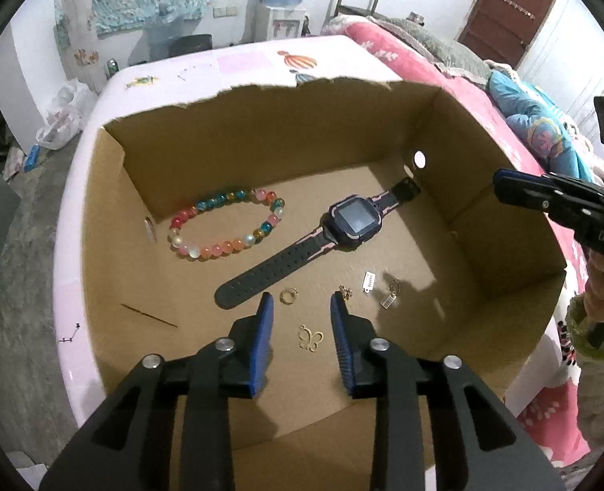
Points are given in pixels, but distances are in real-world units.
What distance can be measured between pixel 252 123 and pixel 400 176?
7.28 inches

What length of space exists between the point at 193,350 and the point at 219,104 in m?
0.172

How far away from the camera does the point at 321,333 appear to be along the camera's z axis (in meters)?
0.179

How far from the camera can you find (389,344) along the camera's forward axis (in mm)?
77

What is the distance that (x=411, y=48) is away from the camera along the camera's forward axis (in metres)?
0.435

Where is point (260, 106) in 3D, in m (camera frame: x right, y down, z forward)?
(-0.028, -0.094, 0.145)

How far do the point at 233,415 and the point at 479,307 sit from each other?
257mm

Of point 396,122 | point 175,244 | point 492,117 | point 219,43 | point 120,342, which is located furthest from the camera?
point 219,43

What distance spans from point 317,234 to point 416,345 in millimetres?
132

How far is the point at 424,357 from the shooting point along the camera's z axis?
0.594 feet

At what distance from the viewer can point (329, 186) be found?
0.780 feet

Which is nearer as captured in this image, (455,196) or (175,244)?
(175,244)

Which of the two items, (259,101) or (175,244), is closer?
(259,101)

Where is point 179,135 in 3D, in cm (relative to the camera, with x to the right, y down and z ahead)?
(-8.1, -7.2, 13.5)

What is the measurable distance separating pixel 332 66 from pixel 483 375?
488mm

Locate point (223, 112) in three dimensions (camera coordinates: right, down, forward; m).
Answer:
(-0.051, -0.086, 0.136)

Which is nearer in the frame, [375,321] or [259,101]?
[259,101]

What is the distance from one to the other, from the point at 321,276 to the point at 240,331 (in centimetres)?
11.8

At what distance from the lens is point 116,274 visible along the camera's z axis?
91mm

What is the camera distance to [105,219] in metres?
0.091

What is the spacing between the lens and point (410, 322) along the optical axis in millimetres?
193

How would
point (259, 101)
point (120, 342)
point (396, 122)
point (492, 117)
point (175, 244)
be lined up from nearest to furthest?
1. point (120, 342)
2. point (259, 101)
3. point (175, 244)
4. point (396, 122)
5. point (492, 117)

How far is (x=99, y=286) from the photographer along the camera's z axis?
72 millimetres
